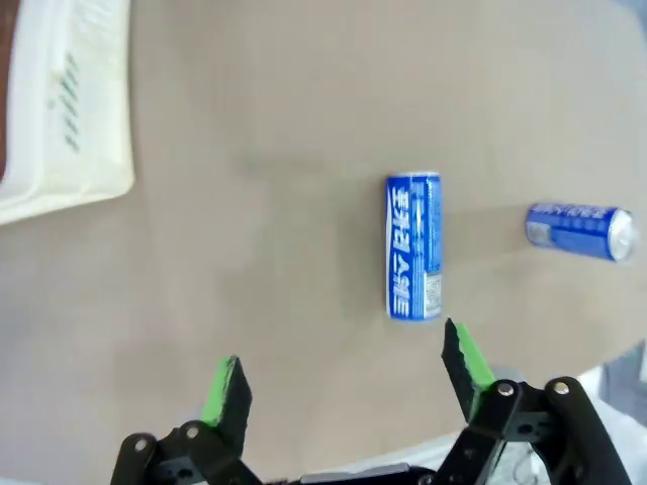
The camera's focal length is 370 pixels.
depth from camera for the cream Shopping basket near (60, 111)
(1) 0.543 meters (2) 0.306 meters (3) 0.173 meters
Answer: (3)
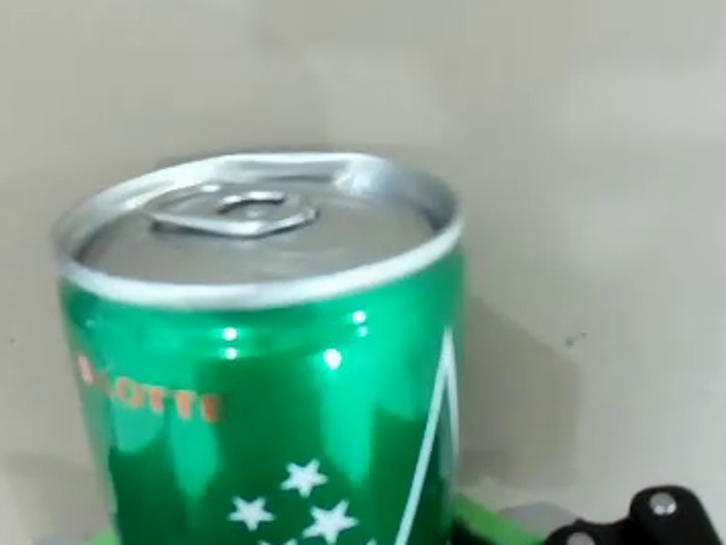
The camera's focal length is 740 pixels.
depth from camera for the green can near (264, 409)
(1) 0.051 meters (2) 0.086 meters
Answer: (2)
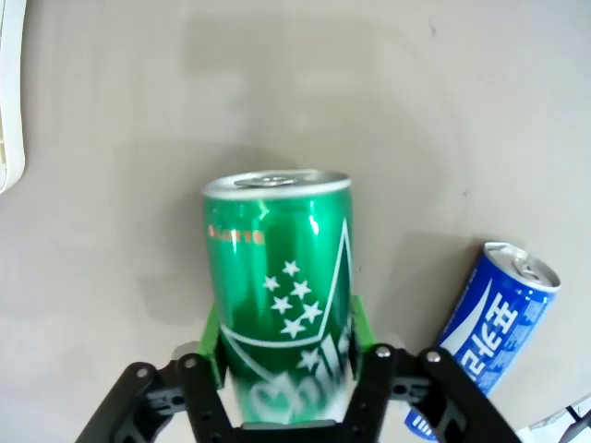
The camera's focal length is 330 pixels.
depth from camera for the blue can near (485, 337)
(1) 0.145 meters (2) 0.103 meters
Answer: (1)
